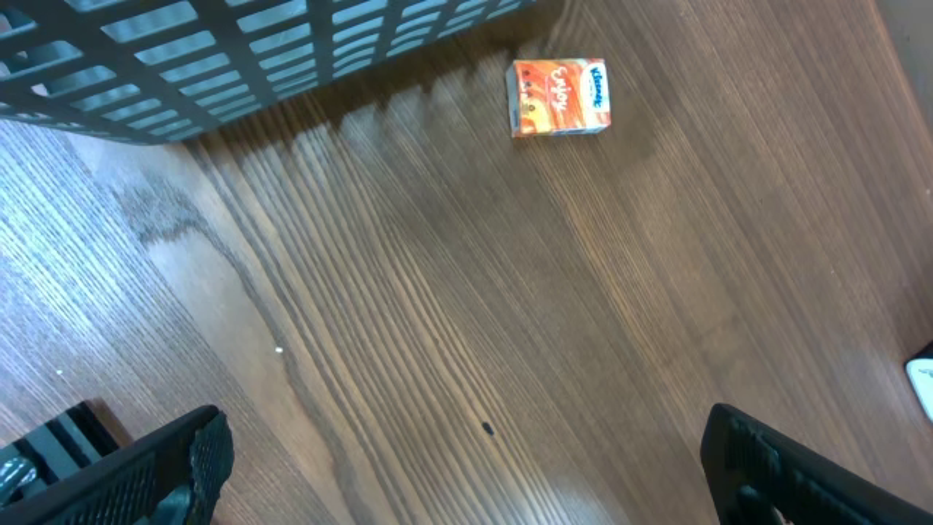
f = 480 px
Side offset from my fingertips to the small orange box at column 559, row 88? 67 mm to the right, more or less.
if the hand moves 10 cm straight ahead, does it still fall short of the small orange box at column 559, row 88 yes
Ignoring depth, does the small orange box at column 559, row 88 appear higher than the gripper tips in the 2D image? Yes.
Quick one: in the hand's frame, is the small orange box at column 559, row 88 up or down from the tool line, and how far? Go 35 mm up.
